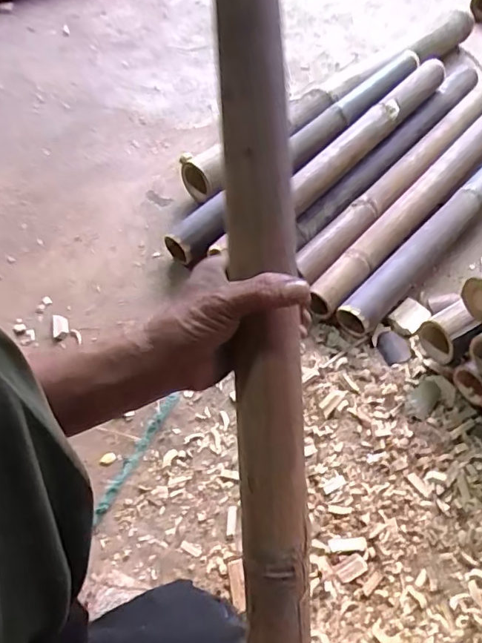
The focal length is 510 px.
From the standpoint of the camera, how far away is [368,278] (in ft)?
2.549

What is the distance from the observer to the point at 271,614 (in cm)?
40.8

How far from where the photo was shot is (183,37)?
1.194 meters

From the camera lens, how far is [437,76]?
39.87 inches

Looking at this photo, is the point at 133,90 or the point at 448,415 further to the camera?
the point at 133,90

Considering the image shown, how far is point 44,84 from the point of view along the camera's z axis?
43.45 inches

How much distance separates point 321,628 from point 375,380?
322 mm

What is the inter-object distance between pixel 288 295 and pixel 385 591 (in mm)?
393

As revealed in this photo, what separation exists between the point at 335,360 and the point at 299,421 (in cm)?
32.2

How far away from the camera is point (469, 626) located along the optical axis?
532 millimetres

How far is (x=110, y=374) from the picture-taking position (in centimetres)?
38.6

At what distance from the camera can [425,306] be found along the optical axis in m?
0.804

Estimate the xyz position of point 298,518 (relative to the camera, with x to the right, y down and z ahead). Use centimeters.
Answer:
(4.7, 16.2, 41.2)

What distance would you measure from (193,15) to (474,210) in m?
0.880

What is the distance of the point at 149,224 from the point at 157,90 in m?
0.368

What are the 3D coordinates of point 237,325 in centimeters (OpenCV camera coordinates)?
(-0.2, 0.3, 39.3)

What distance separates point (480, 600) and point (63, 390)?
0.505m

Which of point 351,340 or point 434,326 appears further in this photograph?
point 351,340

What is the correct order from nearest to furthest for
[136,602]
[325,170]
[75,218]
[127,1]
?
1. [136,602]
2. [325,170]
3. [75,218]
4. [127,1]

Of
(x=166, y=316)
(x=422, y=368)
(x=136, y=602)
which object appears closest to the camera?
(x=166, y=316)

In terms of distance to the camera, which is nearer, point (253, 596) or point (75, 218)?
point (253, 596)

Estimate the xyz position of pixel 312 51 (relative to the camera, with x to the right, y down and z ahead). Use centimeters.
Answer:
(16.6, -61.9, 121.0)

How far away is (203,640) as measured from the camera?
46.9 cm
